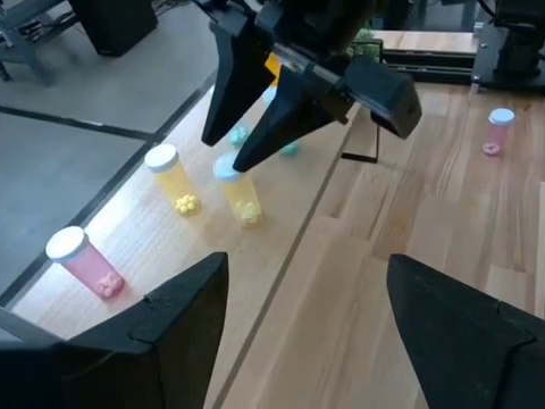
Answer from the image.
Q1. Imagine looking back at the camera from the far side of the scene. Would the yellow bottle at x=161, y=160 be on your left or right compared to the pink bottle at x=70, y=250?
A1. left

Q2. Would the yellow bottle at x=161, y=160 have to move leftward in the image to sit directly above or below the pink bottle at x=70, y=250?
A2. yes

